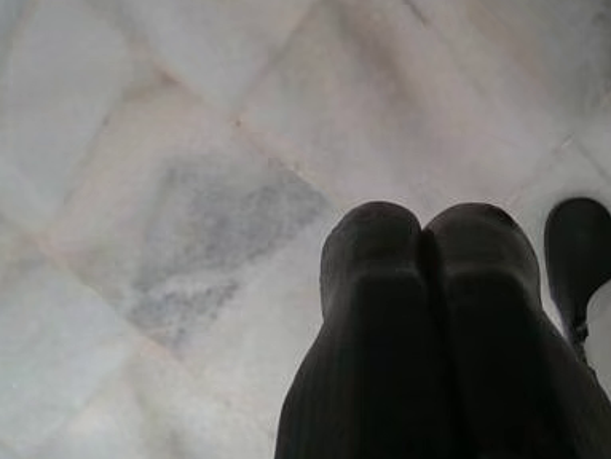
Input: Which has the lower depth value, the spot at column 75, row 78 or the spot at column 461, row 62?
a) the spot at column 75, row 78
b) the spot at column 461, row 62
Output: b
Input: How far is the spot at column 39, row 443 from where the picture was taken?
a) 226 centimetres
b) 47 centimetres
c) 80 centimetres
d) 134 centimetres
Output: c
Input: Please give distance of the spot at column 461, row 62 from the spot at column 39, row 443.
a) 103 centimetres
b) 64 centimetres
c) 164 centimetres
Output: b
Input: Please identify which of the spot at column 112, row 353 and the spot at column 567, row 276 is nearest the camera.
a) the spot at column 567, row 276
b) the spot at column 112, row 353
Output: a
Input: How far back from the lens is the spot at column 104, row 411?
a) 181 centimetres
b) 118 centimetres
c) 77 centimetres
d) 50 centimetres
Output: c
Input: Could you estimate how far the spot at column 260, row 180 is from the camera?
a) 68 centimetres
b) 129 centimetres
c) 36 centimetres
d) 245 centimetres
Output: a
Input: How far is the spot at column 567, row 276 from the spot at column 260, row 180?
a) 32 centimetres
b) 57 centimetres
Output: a
